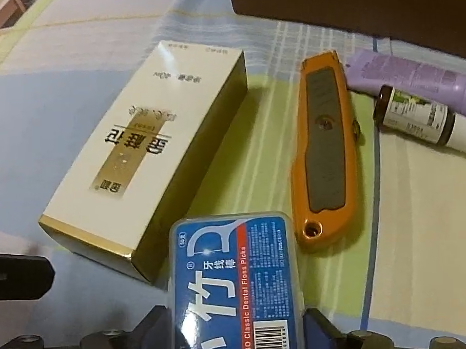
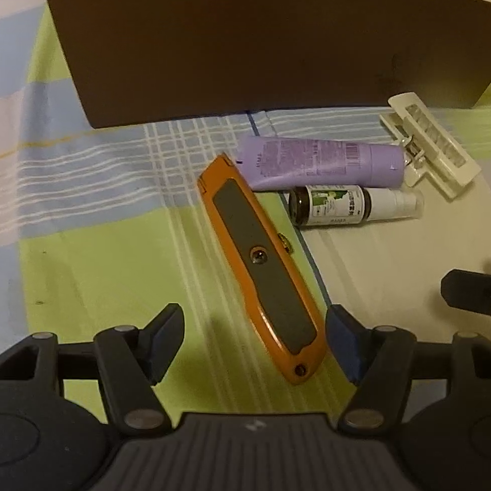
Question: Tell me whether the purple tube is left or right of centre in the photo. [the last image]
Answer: Right.

